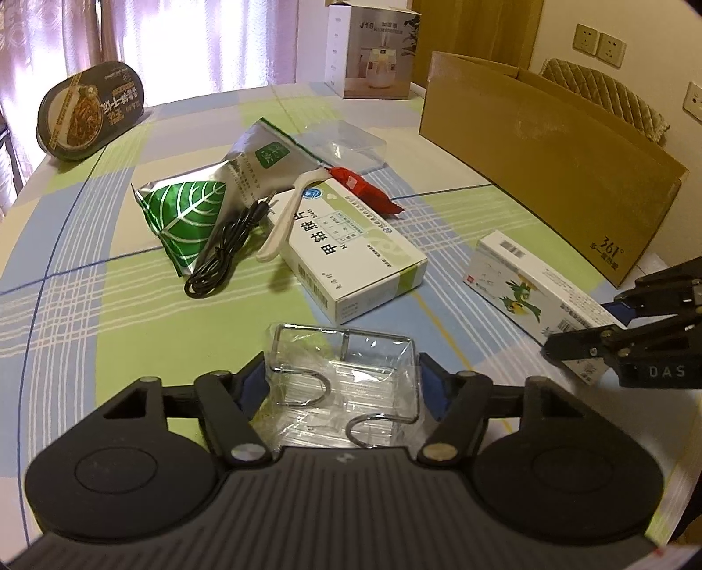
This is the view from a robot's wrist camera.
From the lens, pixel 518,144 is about 293 millimeters away.
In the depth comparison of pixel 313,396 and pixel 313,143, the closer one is pixel 313,396.
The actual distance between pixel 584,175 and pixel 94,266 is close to 437 millimeters.
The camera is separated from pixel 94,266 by 205 millimeters.
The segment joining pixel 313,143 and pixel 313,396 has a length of 310 millimeters.
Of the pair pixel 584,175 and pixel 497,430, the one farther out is pixel 584,175.
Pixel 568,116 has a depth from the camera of 228 millimeters.
